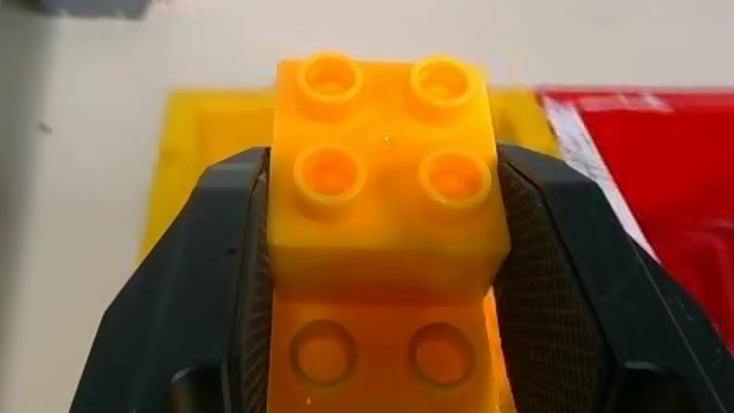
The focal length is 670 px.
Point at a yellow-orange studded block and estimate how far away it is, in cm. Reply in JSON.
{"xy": [387, 213], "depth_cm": 8.6}
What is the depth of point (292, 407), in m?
0.089
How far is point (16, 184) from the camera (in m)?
0.288
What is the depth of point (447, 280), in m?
0.087
